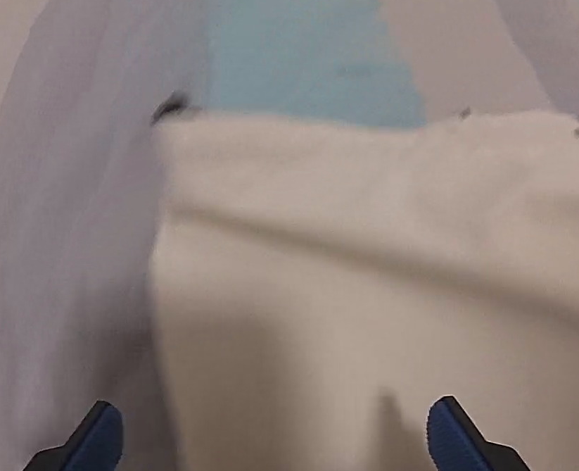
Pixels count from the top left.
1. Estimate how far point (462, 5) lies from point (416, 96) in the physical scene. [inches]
6.2 in.
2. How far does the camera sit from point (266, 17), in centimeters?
29.7 cm.
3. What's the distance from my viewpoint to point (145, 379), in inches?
6.7 in.
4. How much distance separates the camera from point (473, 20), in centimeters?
33.5 cm.
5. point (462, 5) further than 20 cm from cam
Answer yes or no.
Yes.
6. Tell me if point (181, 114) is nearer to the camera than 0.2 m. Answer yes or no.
No.
